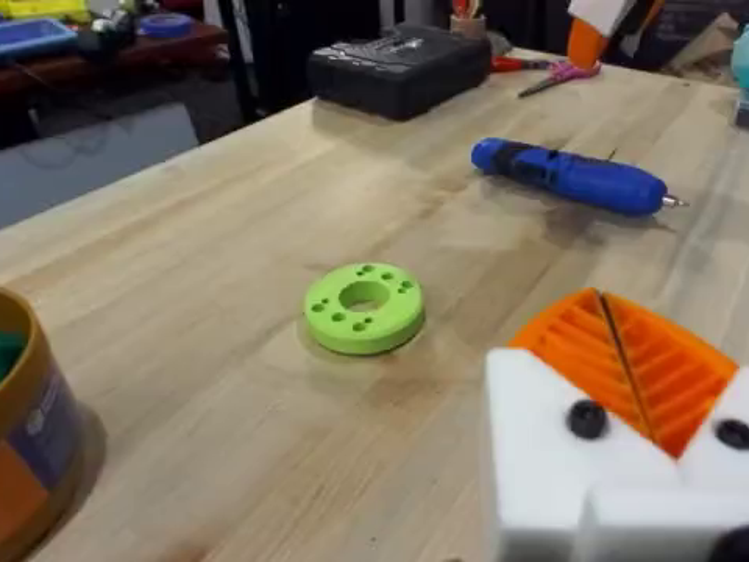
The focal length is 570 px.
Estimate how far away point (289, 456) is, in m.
0.335
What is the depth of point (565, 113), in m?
0.774
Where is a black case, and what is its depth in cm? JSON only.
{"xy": [398, 66], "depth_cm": 72.6}
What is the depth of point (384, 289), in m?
0.434
